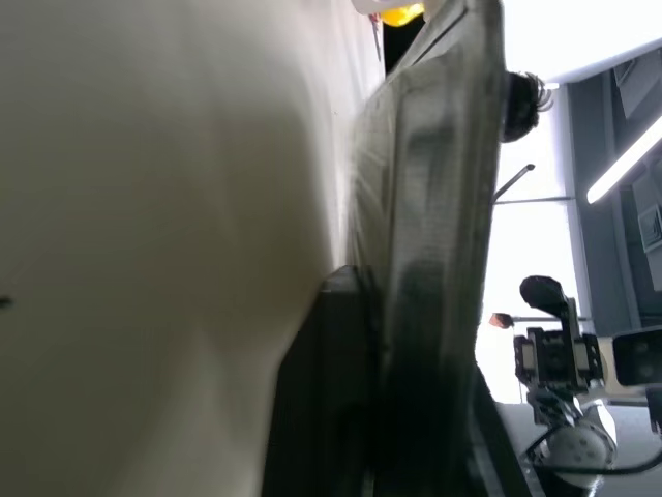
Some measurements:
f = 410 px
the point at 316,32 depth estimate (centimetres): 18.8
camera distance the point at 310,78 minus the point at 365,353 (centimetres): 11.1
the point at 337,31–the point at 310,78 distance (centimetres): 7.2
